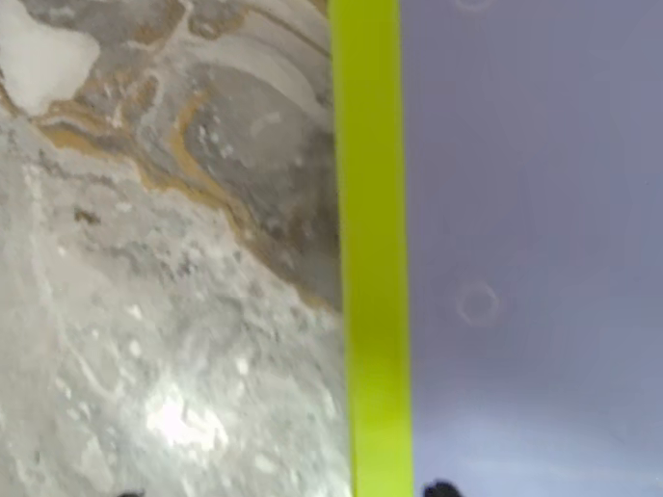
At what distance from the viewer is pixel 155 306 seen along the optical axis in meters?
0.120

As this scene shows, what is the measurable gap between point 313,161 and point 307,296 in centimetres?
2.3

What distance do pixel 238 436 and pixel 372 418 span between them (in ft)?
0.085

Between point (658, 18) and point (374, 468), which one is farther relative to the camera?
point (374, 468)

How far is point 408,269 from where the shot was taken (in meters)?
0.112

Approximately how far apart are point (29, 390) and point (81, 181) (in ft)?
0.137

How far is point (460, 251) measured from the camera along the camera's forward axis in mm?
111

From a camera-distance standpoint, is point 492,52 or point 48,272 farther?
point 48,272

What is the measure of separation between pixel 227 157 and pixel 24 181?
0.039 m

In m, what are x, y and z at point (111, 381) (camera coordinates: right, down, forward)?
(-0.042, 0.023, 0.126)

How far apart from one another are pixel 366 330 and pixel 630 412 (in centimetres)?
4.5

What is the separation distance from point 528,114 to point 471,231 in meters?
0.020

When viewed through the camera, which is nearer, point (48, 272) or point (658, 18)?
point (658, 18)

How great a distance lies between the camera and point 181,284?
0.389ft

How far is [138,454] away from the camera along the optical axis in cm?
12.9

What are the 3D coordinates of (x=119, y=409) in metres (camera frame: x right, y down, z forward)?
(-0.041, 0.028, 0.127)

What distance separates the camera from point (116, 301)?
121mm

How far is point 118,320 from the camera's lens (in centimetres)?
12.2

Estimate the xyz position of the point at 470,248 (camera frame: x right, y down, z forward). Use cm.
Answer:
(2.3, -0.1, 11.0)

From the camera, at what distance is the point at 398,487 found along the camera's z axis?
121mm

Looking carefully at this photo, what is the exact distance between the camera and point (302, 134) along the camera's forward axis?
108 millimetres
